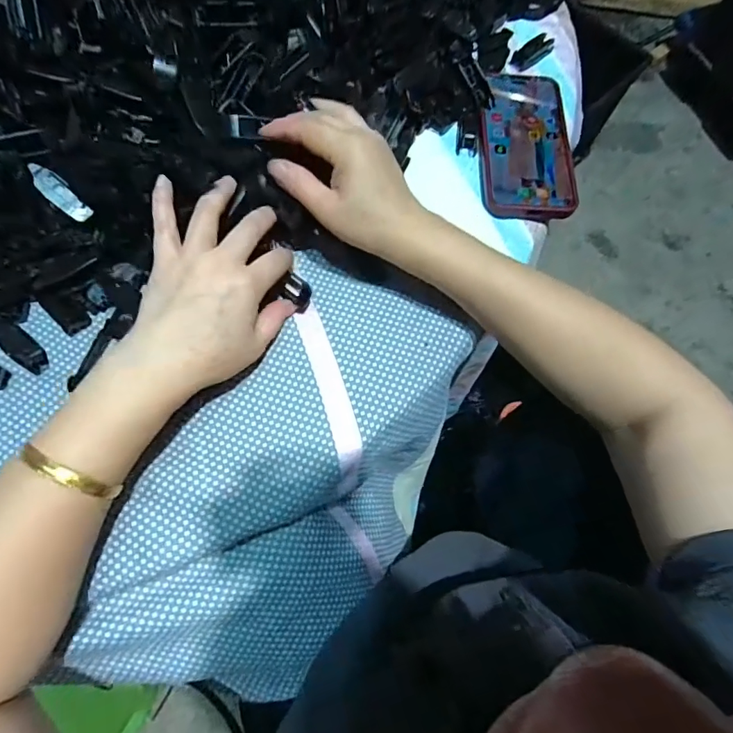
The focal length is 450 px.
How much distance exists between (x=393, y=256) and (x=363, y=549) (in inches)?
9.60

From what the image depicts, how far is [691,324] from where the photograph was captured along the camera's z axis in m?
1.394

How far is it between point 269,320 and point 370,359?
0.257ft

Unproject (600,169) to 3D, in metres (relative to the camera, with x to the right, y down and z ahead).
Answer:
(0.719, -0.604, 1.391)

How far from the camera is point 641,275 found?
4.373 feet

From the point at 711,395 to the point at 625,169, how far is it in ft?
4.759

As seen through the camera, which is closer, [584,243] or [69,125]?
[69,125]

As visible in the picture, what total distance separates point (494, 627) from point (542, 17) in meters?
0.578

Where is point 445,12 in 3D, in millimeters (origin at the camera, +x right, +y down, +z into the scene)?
(68, -306, 391)

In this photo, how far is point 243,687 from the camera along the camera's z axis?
35.7cm

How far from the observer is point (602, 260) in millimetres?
1371

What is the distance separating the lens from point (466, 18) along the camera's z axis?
40.4 centimetres

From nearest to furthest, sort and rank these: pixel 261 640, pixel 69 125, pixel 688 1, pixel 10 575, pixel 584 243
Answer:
1. pixel 10 575
2. pixel 69 125
3. pixel 261 640
4. pixel 584 243
5. pixel 688 1

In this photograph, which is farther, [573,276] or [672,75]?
[672,75]

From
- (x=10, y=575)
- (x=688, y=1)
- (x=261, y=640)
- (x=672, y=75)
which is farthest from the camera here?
(x=688, y=1)

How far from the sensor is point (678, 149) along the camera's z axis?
154.3cm

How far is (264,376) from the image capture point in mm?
330

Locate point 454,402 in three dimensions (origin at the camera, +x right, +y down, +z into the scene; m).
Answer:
(0.157, 0.064, 0.809)

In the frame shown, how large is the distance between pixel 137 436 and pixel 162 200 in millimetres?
150

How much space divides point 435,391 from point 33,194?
0.314m

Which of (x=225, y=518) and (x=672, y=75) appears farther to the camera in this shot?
(x=672, y=75)

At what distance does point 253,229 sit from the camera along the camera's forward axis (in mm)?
305

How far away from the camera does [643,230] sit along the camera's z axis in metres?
1.389
